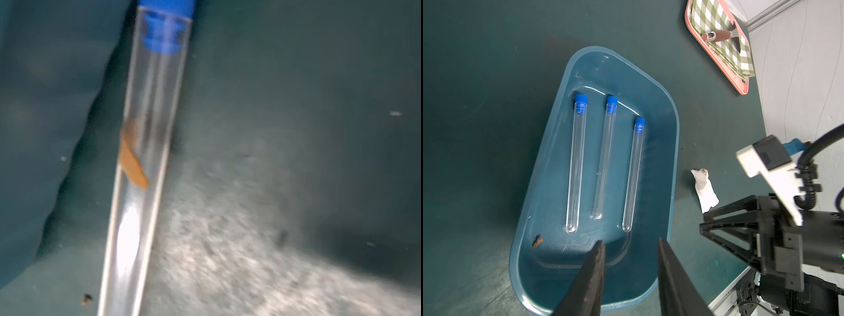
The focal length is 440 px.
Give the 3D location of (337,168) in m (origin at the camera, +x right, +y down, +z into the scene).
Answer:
(0.038, 0.004, 0.130)

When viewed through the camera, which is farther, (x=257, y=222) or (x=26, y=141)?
(x=257, y=222)

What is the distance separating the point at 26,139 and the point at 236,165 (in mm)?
63

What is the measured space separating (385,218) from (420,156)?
0.02 m

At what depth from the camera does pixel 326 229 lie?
5.26 inches

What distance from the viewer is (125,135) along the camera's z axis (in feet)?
0.48

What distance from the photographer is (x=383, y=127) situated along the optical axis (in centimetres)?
12.4

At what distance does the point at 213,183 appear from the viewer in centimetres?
14.6

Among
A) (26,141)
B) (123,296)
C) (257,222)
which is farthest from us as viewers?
(123,296)

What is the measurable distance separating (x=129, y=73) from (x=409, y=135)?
0.09 meters

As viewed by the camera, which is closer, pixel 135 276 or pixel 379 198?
pixel 379 198

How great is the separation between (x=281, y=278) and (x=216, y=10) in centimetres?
8.0

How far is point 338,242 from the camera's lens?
5.22 inches

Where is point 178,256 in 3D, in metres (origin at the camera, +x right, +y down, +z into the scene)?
(-0.011, 0.034, 0.154)

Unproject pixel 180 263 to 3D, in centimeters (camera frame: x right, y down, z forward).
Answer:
(-1.1, 3.6, 15.4)

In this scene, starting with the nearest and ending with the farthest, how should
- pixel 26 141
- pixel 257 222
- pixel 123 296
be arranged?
1. pixel 26 141
2. pixel 257 222
3. pixel 123 296

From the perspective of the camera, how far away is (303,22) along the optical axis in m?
0.13

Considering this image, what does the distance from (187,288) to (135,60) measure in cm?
7.5

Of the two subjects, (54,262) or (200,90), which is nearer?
(200,90)

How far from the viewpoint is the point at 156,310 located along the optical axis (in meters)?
0.16

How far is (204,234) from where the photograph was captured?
5.88 inches

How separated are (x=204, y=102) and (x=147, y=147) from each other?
2.3 centimetres

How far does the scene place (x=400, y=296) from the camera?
5.03 inches
